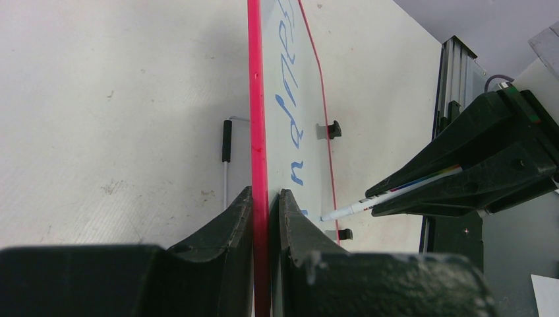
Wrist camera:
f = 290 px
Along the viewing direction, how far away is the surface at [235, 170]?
35.3 centimeters
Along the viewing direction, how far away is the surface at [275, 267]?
11.3 centimeters
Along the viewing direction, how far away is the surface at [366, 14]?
57.6 centimeters
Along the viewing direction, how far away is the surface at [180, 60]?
35.9 centimeters
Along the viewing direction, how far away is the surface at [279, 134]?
16.2 centimeters
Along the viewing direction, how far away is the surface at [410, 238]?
46.4 centimeters
